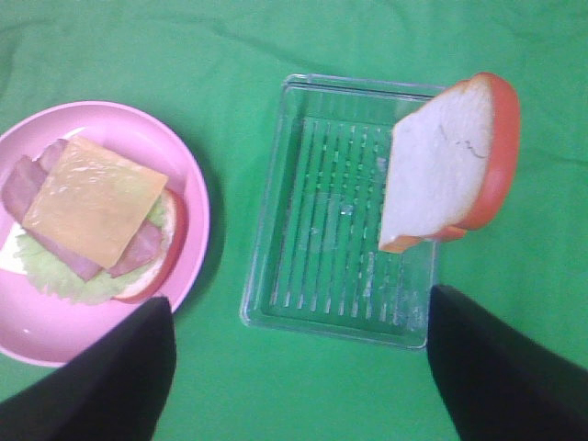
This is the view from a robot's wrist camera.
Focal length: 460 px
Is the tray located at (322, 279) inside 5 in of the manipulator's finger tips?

No.

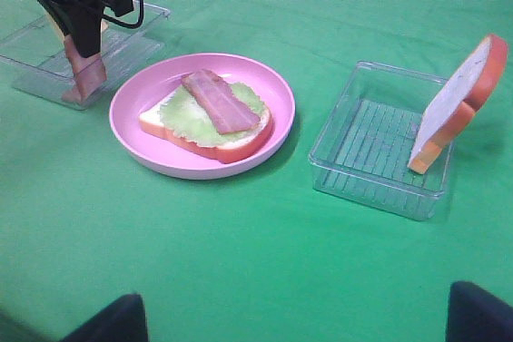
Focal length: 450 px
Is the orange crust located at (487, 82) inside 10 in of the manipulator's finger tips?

No.

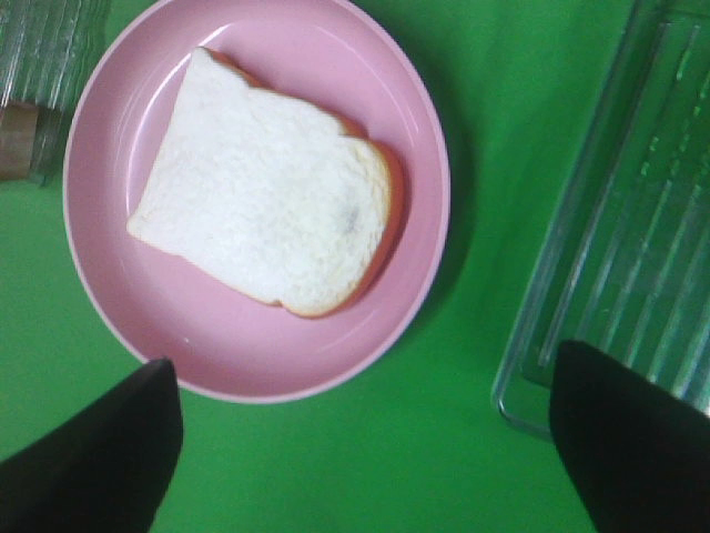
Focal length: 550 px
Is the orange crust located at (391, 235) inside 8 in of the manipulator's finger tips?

Yes.

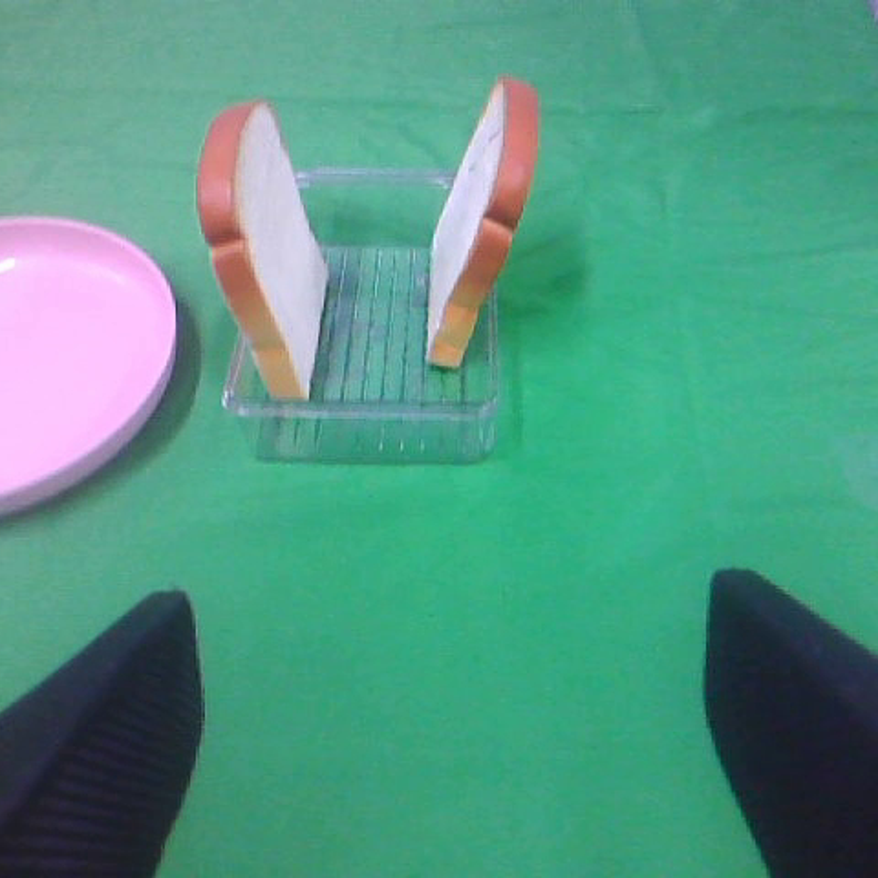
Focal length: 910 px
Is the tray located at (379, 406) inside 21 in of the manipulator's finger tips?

Yes.

